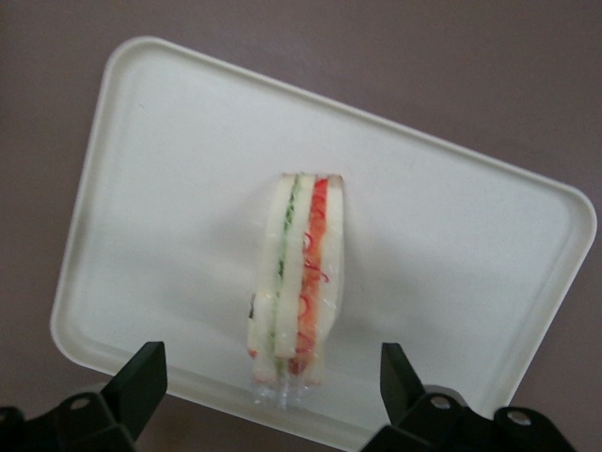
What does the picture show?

A wrapped sandwich lies on a pale rectangular tray, with black gripper fingers at the bottom edge.

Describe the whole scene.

A pale rectangular tray with rounded corners sits at an angle on a plain brownish surface. A sandwich in clear wrapping, with green and red layers between white bread, lies on it. Two black gripper fingers reach in from the bottom of the view.

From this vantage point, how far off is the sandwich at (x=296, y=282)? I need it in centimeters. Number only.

23.0

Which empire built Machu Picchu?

The Inca Empire

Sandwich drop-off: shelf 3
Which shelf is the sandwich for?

Shelf 3

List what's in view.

A wrapped sandwich, a pale tray, a brownish surface and two black gripper fingers.

